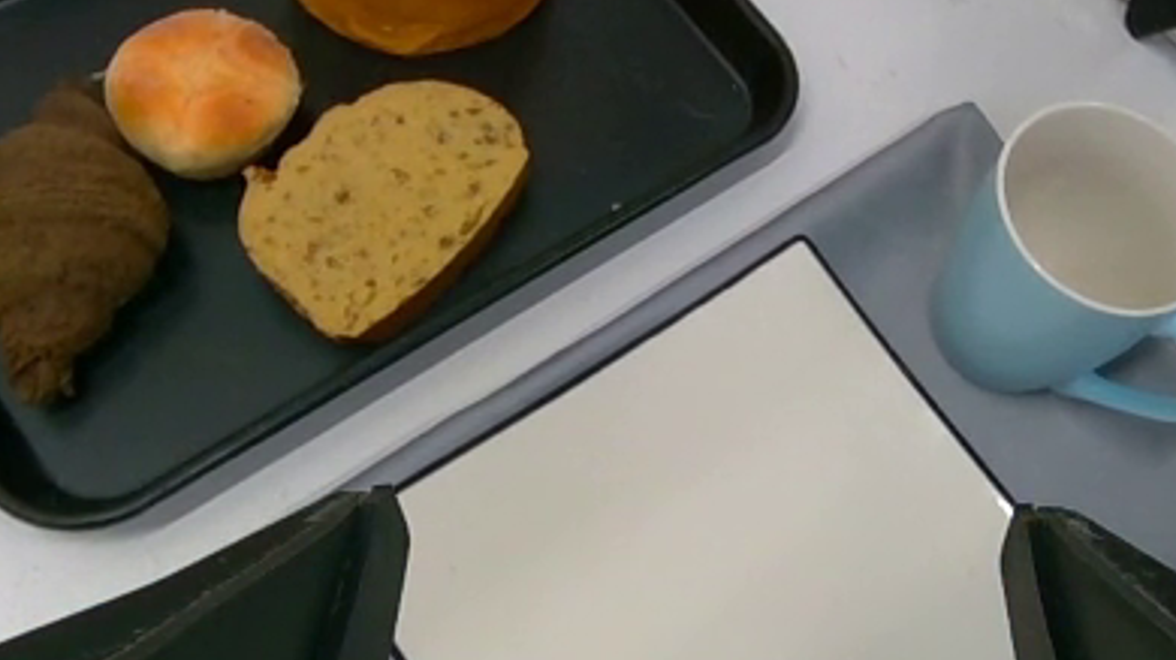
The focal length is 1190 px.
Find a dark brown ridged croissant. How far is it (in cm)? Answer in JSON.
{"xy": [52, 236], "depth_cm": 39.0}
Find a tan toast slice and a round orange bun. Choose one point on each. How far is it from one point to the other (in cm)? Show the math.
Tan toast slice: pixel (384, 200), depth ≈ 43.7 cm
Round orange bun: pixel (203, 88), depth ≈ 42.6 cm
Difference in the image plane ≈ 7.4 cm
Depth difference = 43.7 - 42.6 = 1.1 cm
Distance = sqrt(difference in the image plane^2 + depth difference^2) = sqrt(7.4^2 + 1.1^2) = 7.5 cm
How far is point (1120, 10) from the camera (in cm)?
56.8
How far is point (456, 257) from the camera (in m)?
0.440
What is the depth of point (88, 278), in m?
0.398
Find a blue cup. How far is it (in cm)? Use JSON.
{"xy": [1093, 251], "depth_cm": 44.6}
